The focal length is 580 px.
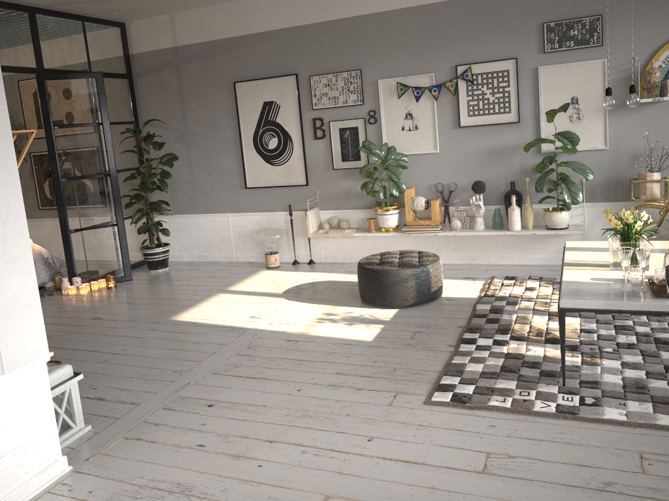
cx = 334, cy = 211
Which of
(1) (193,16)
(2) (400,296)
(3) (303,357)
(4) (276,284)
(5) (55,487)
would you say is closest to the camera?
(5) (55,487)

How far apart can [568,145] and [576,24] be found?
1.13 meters

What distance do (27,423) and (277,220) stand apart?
4289 millimetres

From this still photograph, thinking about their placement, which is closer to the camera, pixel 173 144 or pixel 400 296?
pixel 400 296

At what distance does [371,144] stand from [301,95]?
114 centimetres

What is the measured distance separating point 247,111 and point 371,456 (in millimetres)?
4714

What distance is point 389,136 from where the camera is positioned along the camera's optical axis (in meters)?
6.03

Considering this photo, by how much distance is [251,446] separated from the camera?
2842 mm

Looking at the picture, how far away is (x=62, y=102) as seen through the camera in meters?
6.06

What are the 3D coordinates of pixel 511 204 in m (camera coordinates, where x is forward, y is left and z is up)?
(5.51, -1.69, 0.06)

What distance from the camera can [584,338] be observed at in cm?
374

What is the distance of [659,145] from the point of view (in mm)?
5120

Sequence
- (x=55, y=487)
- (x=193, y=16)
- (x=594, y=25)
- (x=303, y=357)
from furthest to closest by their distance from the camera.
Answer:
(x=193, y=16)
(x=594, y=25)
(x=303, y=357)
(x=55, y=487)

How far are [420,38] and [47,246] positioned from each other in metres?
5.99

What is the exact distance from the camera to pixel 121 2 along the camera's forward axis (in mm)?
6081

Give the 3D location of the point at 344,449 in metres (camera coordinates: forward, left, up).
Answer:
(2.75, -0.05, -1.13)

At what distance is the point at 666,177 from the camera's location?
16.5 ft

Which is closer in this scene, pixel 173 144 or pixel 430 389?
pixel 430 389

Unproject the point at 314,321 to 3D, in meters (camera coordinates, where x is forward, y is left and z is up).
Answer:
(4.59, 0.16, -0.88)

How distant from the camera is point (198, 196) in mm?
7119

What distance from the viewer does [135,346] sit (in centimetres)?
439

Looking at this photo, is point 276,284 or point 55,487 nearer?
point 55,487

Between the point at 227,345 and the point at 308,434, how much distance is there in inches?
58.5
